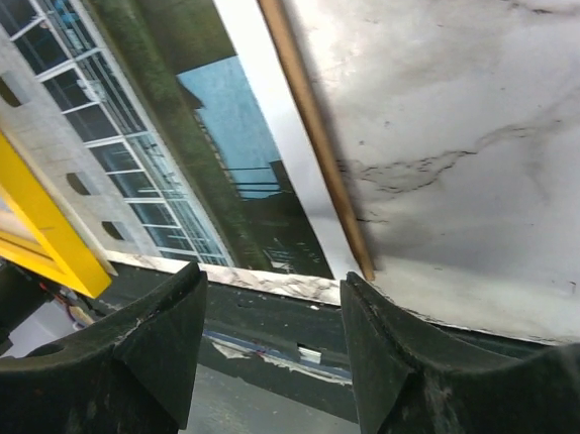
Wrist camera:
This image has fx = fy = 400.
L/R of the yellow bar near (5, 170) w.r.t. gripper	Left.
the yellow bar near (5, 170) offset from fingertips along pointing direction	4 inches.
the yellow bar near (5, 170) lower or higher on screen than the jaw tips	Higher.
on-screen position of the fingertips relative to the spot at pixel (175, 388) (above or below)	Above.
